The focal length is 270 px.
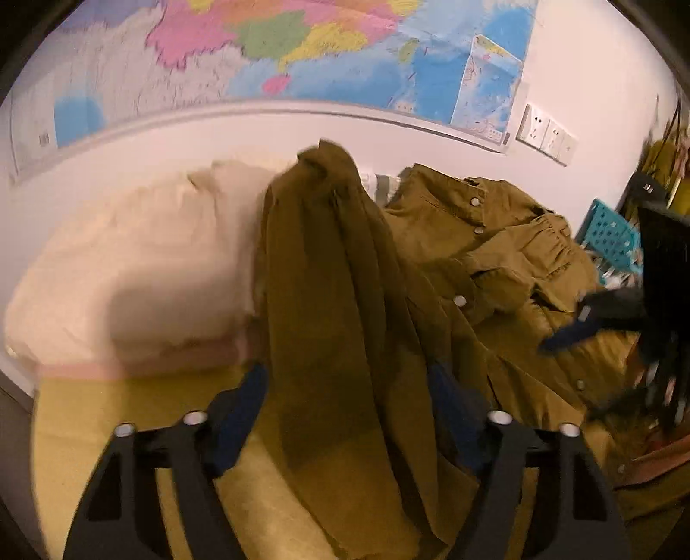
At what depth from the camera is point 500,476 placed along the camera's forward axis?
5.0cm

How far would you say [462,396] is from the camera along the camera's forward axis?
0.09 metres

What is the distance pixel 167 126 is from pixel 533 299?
55.0cm

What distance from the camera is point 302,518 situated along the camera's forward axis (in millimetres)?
129

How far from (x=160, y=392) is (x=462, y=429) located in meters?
0.21

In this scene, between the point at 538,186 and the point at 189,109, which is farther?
the point at 538,186

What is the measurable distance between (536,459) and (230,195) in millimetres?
247

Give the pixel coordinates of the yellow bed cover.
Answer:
[108, 431]

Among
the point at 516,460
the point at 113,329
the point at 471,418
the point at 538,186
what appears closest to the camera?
the point at 516,460

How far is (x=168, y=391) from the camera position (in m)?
0.17

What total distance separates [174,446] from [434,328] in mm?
173

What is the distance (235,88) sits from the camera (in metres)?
0.24

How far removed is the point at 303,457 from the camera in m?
0.14

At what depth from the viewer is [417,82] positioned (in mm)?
291

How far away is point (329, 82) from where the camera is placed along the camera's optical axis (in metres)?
0.27

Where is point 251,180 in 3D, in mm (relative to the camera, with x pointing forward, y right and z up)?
(207, -80, 106)

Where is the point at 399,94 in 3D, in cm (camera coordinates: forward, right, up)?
(30.4, 8.5, 31.0)

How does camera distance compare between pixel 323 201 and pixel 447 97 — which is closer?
pixel 323 201
